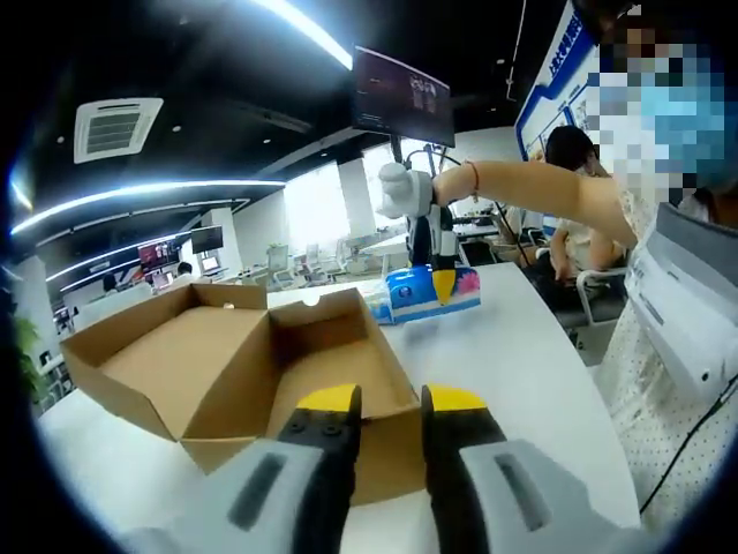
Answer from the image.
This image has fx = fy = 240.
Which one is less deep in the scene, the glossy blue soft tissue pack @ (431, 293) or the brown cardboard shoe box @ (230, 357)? The brown cardboard shoe box
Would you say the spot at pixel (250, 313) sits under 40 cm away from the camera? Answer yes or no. Yes
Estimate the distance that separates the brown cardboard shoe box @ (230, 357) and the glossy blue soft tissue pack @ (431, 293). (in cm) 26.1 cm
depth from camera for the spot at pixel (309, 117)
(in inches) 112.3 in
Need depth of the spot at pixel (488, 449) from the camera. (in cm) 5.8 cm
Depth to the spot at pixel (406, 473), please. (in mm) 111 mm
